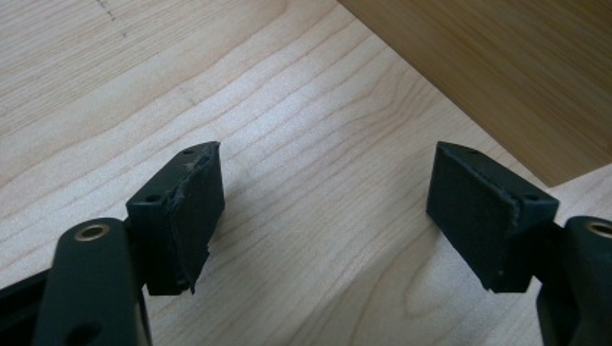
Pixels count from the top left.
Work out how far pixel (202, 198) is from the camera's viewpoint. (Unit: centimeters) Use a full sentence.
The camera sees pixel (202, 198) at a depth of 7.8 cm.
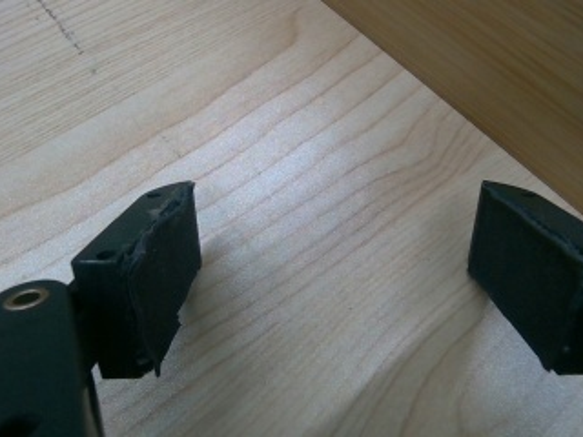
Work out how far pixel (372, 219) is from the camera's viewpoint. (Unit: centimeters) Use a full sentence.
The camera sees pixel (372, 219) at a depth of 10.7 cm.
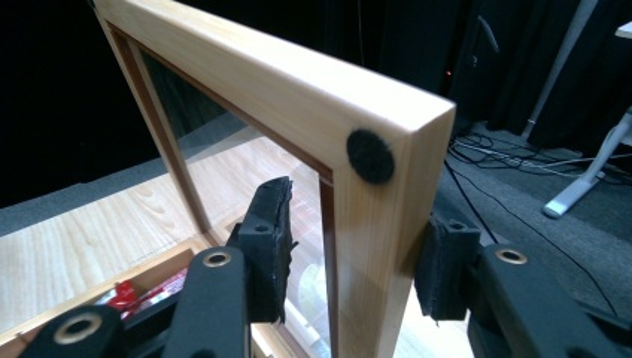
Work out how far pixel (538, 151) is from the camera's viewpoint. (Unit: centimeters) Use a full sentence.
The camera sees pixel (538, 151) at a depth of 180.3 cm.
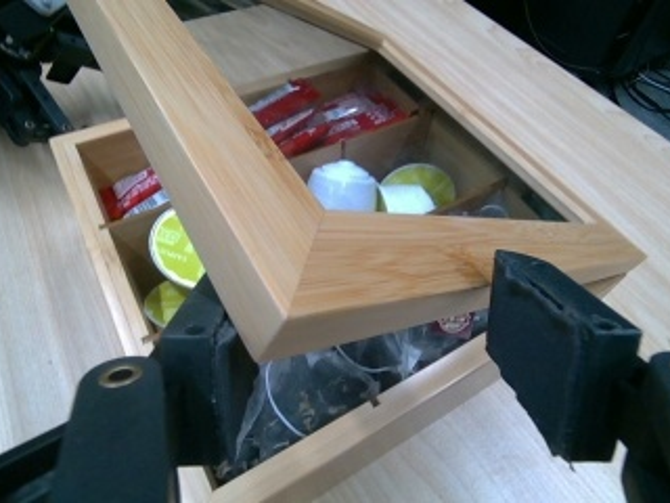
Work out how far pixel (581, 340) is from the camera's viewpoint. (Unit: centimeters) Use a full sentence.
The camera sees pixel (581, 340) at a depth of 7.1 cm.
